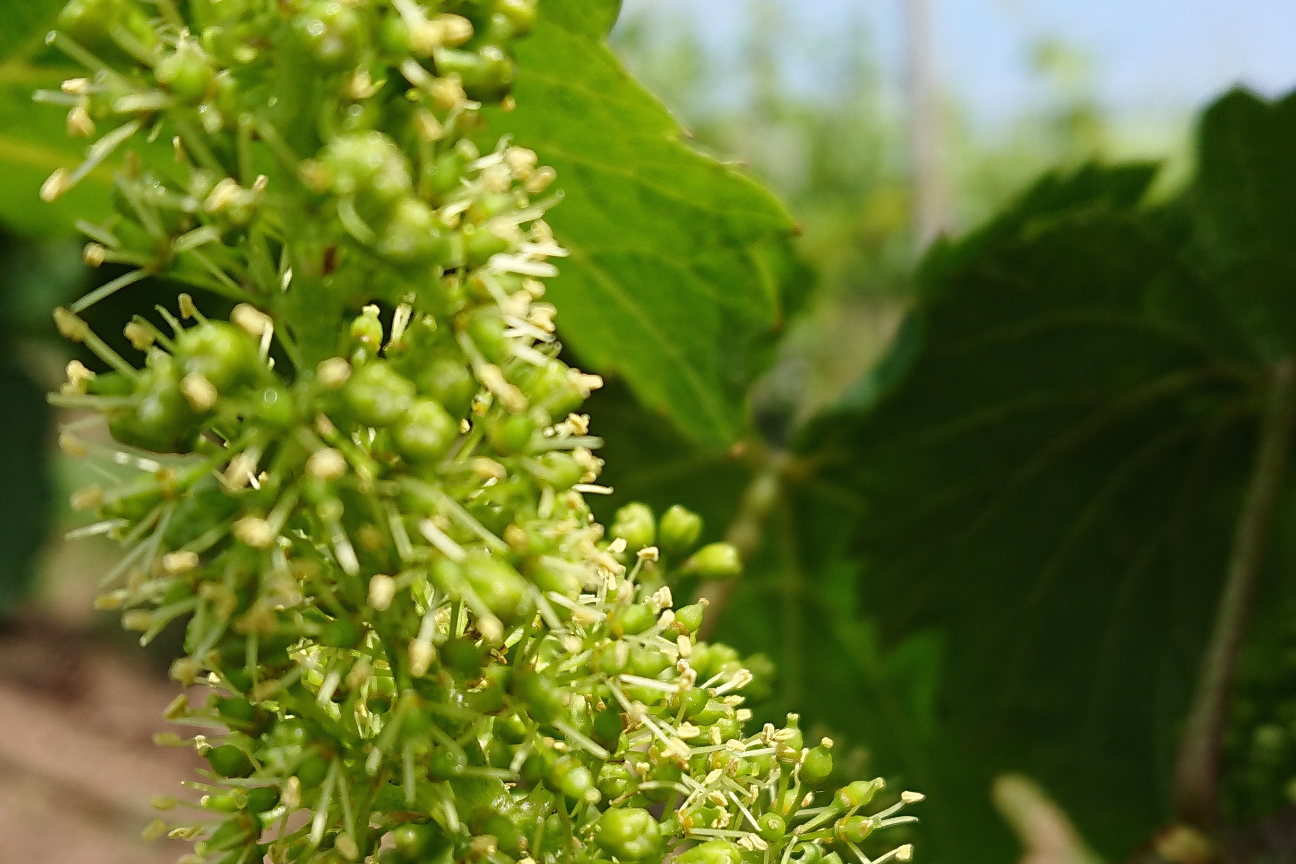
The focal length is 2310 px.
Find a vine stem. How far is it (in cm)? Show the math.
Position in the image: (1236, 607)
Endpoints: (1189, 826), (1288, 358)
Apparent size = √((1288 - 1189)² + (826 - 358)²) = 478 px
True size ≈ 5.0 cm
Depth = focal length · true size / apparent size = 2310 · 5.0 / 478 = 24.2 cm
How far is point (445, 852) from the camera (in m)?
0.165
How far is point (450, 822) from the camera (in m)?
0.161
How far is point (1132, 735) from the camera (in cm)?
29.9
